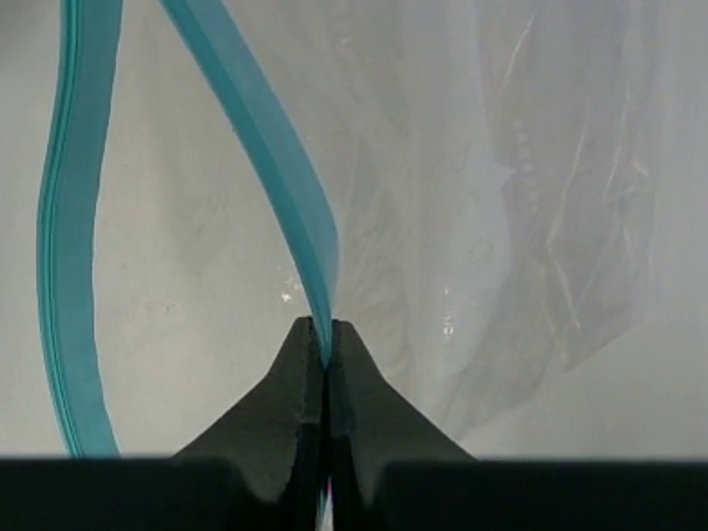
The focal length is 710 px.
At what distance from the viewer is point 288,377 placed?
110mm

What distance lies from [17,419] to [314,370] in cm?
31.0

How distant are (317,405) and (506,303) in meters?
0.261

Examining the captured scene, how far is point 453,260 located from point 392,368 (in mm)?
63

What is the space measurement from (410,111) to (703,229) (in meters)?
0.152

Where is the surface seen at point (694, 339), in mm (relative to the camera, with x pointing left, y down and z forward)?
(-169, 37, 356)

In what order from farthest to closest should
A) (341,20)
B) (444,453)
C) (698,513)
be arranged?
(341,20)
(444,453)
(698,513)

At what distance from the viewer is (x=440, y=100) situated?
1.063 feet

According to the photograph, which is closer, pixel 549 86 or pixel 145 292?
pixel 549 86

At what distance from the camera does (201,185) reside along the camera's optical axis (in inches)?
13.14

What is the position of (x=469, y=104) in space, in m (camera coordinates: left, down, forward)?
(-0.053, -0.074, 0.325)

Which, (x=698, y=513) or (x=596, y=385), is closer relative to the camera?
(x=698, y=513)

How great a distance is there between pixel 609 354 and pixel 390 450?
30.2cm

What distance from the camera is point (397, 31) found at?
1.037ft

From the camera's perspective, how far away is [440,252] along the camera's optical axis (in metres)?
0.343

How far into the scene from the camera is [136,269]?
1.129 ft

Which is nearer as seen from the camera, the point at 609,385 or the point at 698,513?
the point at 698,513

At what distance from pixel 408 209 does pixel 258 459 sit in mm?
266

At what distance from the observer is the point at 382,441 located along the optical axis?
86mm

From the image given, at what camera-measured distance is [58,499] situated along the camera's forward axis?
0.110 feet

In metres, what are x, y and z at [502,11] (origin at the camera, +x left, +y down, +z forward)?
(-0.066, -0.113, 0.314)

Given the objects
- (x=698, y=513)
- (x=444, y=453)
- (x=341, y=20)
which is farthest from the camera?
(x=341, y=20)

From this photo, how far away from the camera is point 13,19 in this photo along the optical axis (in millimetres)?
313
